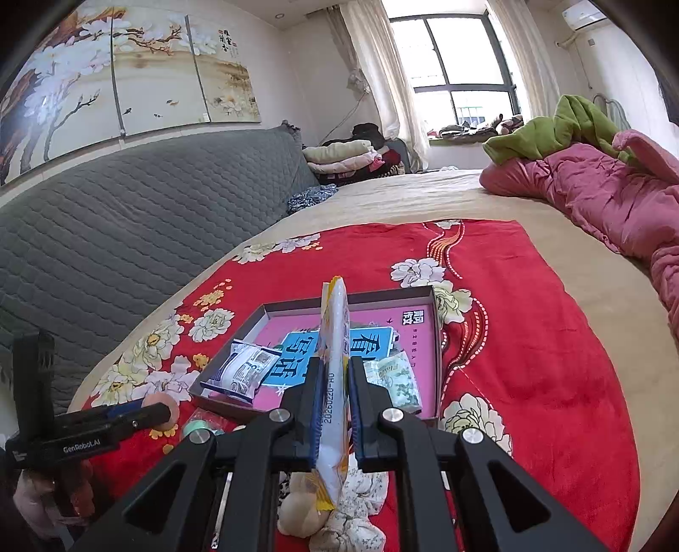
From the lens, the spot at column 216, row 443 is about 63 millimeters away.
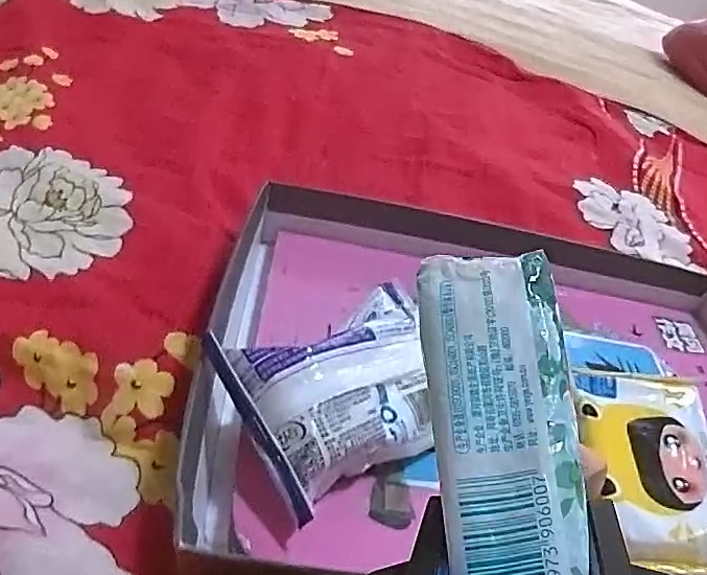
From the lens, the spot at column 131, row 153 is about 382 millimeters away.
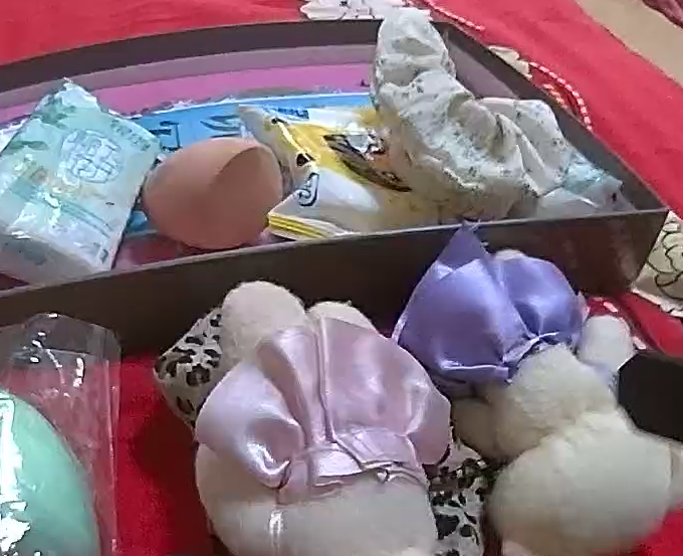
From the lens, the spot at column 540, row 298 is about 183 millimeters away.
